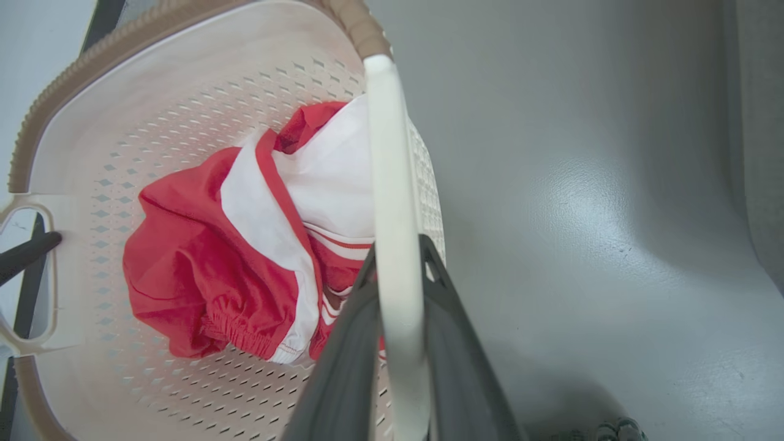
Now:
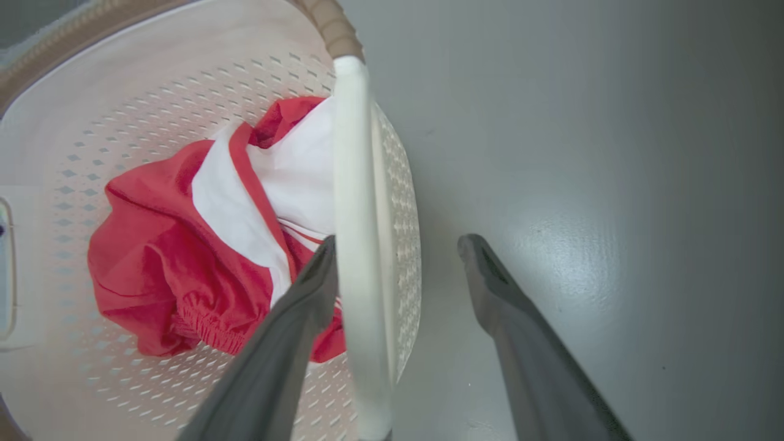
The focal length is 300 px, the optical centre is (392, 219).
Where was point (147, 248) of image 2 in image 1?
moved
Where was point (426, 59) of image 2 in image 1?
out of view
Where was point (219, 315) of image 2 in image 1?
moved
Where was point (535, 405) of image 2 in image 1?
on the gripper
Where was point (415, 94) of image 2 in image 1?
out of view
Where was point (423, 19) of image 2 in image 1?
out of view
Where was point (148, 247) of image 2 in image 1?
moved
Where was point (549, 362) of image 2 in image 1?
on the gripper
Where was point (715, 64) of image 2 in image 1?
out of view
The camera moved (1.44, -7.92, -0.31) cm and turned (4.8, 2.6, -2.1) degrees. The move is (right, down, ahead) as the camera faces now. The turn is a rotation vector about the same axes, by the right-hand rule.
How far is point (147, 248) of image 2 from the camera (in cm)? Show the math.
Match in image 1: it moved, so can't triangulate
Depth ≈ 19.8 cm
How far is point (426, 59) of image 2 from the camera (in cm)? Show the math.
Match in image 1: out of view, so can't triangulate
Depth ≈ 23.0 cm
